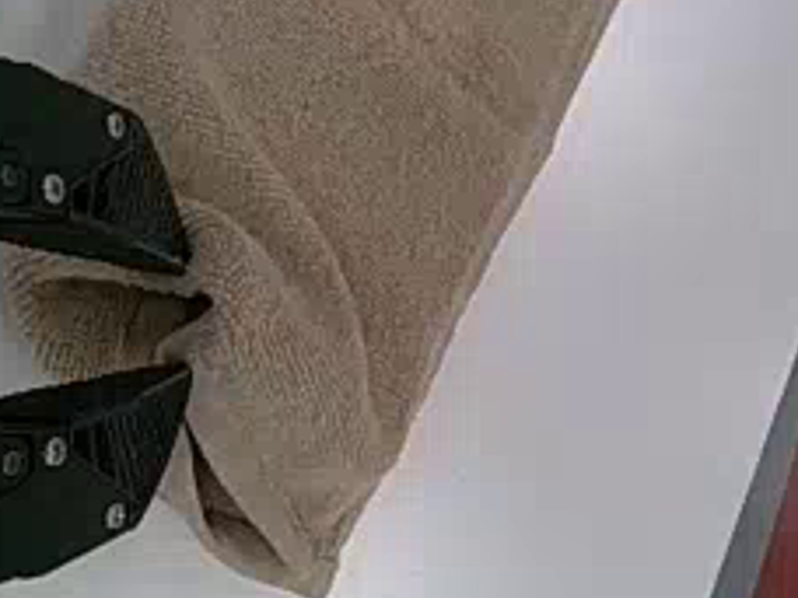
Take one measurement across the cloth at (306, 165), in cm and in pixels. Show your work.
Physical span ≈ 15.5 cm
Edges: (89, 63), (487, 251)
Span in pixels = √((487 - 89)² + (251 - 63)²) = 440 px
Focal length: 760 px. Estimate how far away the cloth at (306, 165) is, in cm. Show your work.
Distance = focal length · physical span / span in pixels = 760 · 15.5 / 440 = 26.8 cm
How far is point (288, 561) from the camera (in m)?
0.25
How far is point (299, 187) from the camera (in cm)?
25.7
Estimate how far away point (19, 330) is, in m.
0.21
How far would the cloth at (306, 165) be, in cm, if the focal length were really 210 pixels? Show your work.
Distance = focal length · physical span / span in pixels = 210 · 15.5 / 440 = 7.4 cm
